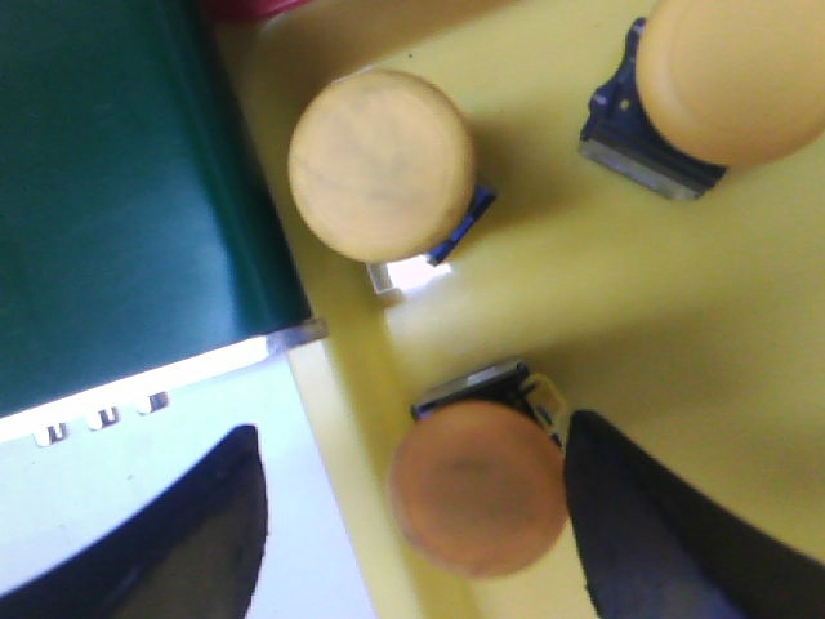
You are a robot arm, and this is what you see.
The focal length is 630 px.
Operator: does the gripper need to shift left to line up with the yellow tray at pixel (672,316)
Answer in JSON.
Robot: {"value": false}
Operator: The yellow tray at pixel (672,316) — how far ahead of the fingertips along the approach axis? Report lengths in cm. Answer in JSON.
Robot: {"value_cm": 8.4}
